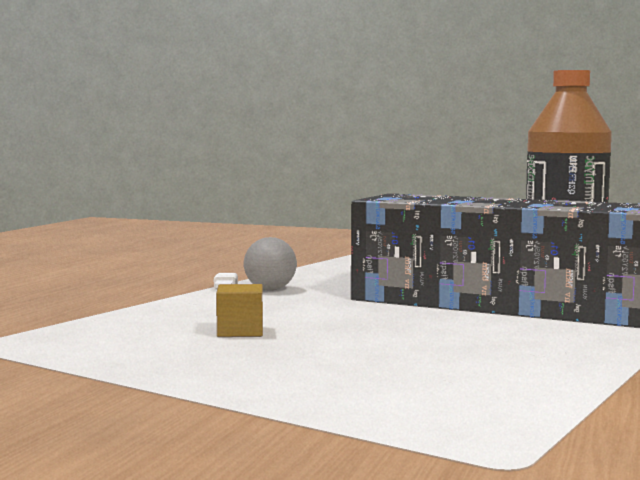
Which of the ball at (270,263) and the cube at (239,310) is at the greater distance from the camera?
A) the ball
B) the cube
A
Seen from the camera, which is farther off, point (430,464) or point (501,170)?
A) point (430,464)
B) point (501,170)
B
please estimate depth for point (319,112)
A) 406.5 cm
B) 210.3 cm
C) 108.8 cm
A
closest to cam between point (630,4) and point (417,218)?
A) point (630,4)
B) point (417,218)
B
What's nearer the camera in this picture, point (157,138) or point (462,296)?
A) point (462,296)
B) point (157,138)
A
